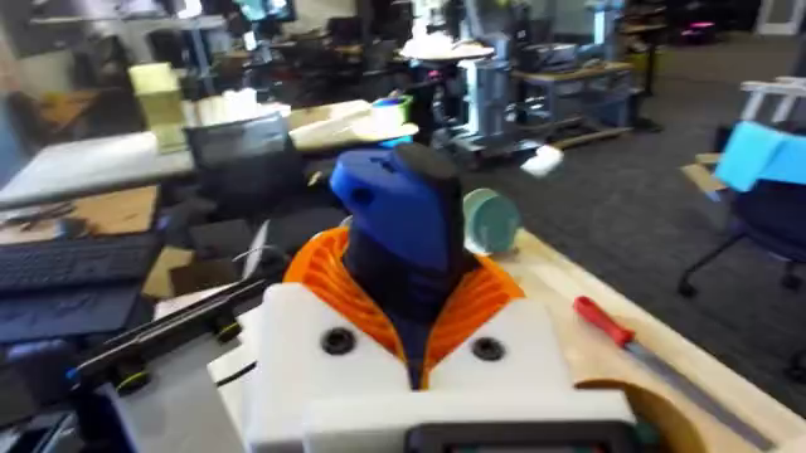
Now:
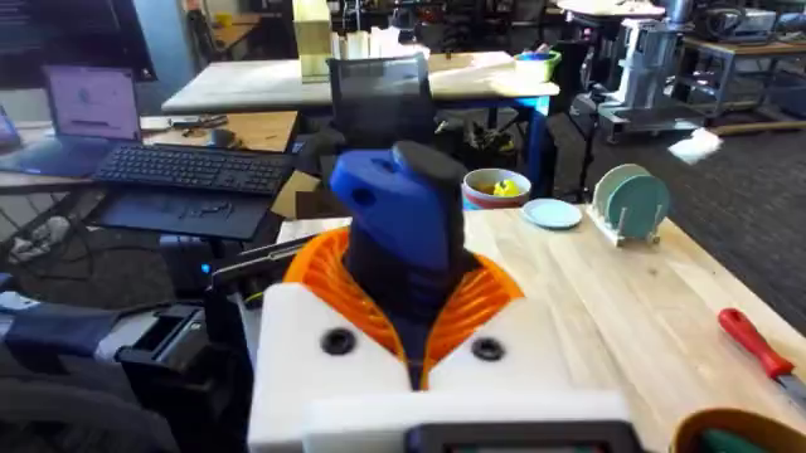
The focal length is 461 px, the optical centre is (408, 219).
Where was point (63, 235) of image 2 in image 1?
out of view
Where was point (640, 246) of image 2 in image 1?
[504, 257]
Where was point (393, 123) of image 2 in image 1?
[264, 182]
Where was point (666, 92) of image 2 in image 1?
[509, 119]
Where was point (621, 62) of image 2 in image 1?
[466, 97]
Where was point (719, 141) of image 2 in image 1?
[561, 154]
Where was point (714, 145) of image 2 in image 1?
[558, 157]
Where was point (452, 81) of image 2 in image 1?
[315, 134]
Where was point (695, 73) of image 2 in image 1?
[528, 100]
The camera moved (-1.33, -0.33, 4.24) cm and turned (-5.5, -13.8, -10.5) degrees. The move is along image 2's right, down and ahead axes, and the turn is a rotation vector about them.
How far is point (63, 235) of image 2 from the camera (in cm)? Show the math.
Same point in image 1: out of view, so can't triangulate
Depth by eye ≈ 254.2 cm
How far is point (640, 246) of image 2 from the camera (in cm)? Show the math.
Same point in image 1: (504, 257)
Lens distortion: small
With the camera's turn undone = (504, 257) rotated by (5.5, 13.8, 10.5) degrees = (622, 243)
Shift in x = 622 - 640 = -18 px
Pixels from centre = 622 - 408 = 214 px
Depth = (focal length * move right - pixels from centre * move ahead) / shift = (461 * (-1.33) - 214 * 4.24) / (-18) = (-613.13 - 907.36) / (-18) = -1520.49 / (-18) = 84.5 cm
